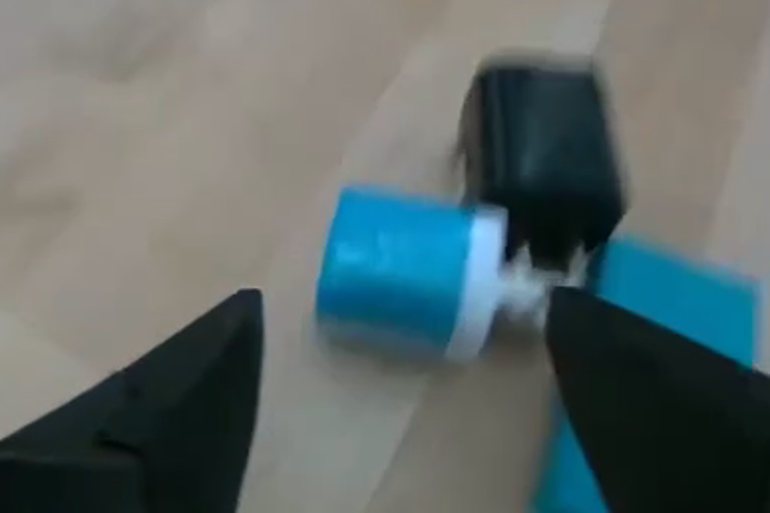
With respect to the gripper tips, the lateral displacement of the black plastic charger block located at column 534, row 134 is 3.3 cm to the right.
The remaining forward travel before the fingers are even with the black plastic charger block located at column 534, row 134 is 4.4 cm.
